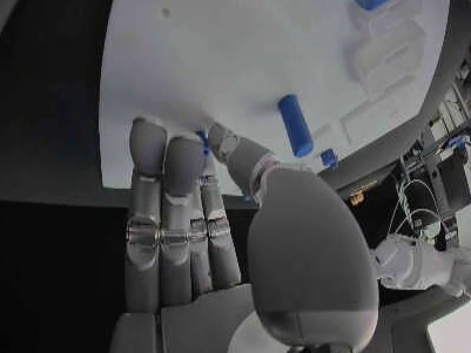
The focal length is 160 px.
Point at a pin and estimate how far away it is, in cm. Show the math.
Location: (296, 126)
Edge pixels: (286, 95), (305, 155)
Apparent size = √((305 − 286)² + (155 − 95)²) = 63 px
Actual size ≈ 4.0 cm
Depth = focal length × actual size ÷ apparent size = 160 × 4.0 ÷ 63 = 10.2 cm
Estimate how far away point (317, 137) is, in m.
0.190
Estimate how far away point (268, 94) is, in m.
0.116
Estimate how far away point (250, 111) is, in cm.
12.9
